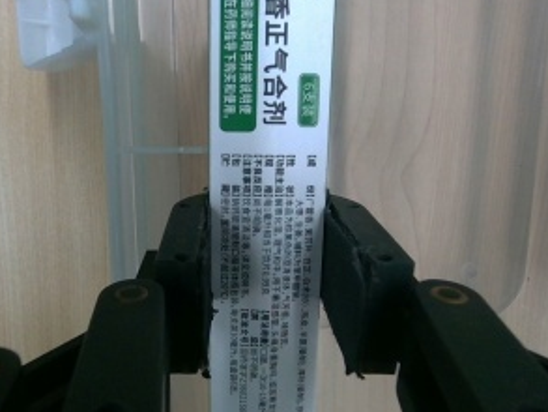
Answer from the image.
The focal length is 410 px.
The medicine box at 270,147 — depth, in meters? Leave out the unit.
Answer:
0.092
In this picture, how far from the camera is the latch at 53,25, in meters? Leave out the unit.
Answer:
0.113
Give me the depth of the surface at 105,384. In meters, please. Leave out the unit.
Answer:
0.049
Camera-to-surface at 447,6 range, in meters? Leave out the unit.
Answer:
0.196
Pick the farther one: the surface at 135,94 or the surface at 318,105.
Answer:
surface at 135,94
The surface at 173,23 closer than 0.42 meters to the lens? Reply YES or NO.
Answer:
YES.
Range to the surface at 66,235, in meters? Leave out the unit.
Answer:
0.187
